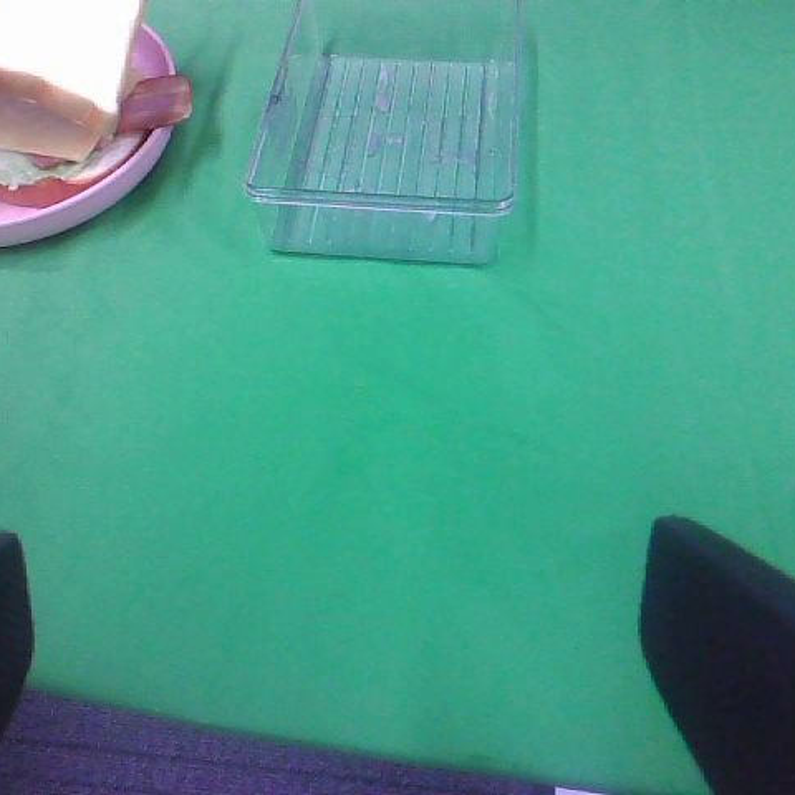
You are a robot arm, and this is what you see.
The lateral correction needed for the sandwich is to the left.
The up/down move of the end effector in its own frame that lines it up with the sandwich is 4 cm up.
